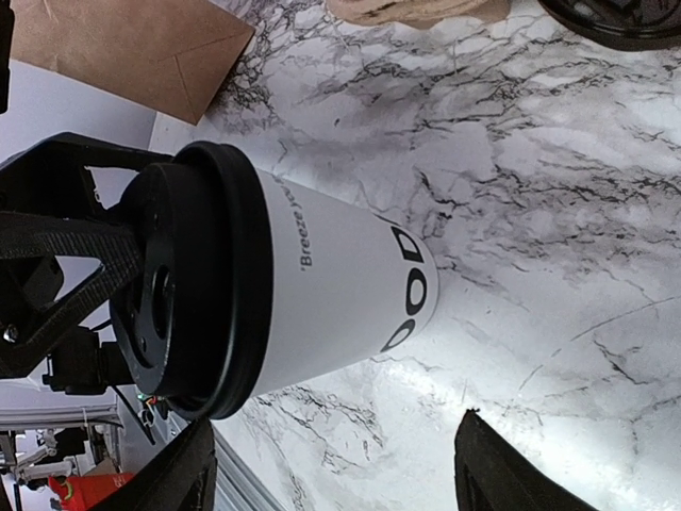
Between point [321, 302] and point [345, 62], how much farther out is the latter?
=> approx. 12.3 centimetres
Between point [499, 325] and point [419, 348], how much farther out is the latter?
=> approx. 2.7 centimetres
Between point [270, 362] and point [544, 88], how much farther out is the latter?
=> approx. 4.3 centimetres
What distance is point [597, 179] from the camera at?
=> approx. 11.6 centimetres
